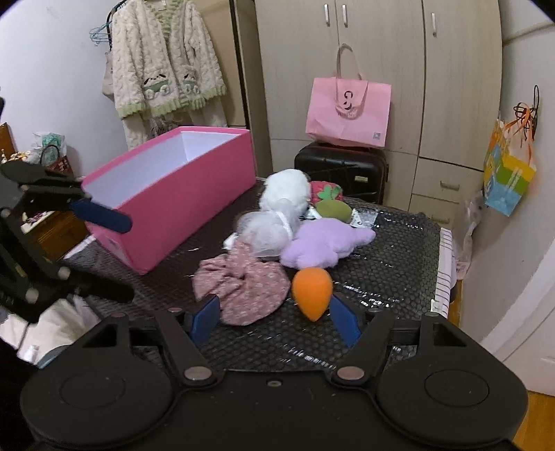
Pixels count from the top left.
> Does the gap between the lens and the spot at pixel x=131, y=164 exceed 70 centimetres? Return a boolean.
false
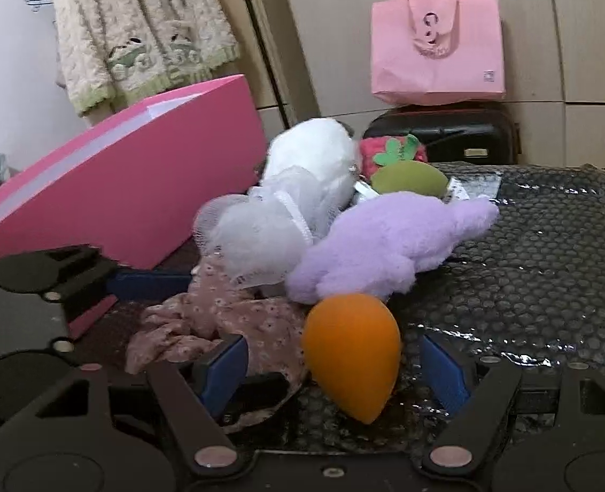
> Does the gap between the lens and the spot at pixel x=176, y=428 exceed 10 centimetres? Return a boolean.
false
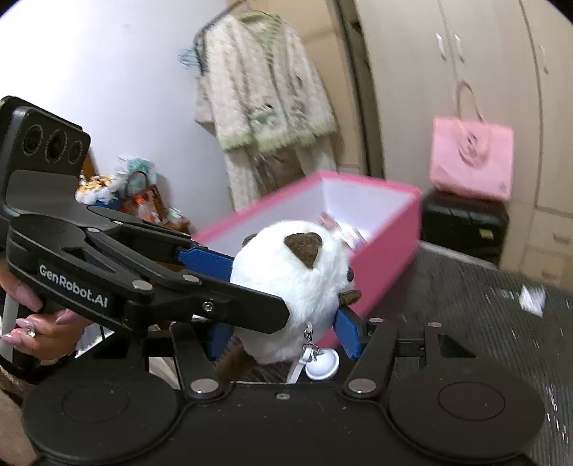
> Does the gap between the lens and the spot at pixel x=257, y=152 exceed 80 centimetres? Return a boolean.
true
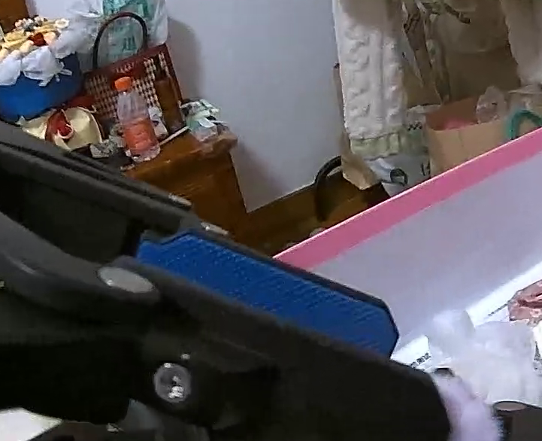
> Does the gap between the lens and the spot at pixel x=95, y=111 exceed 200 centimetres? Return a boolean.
false
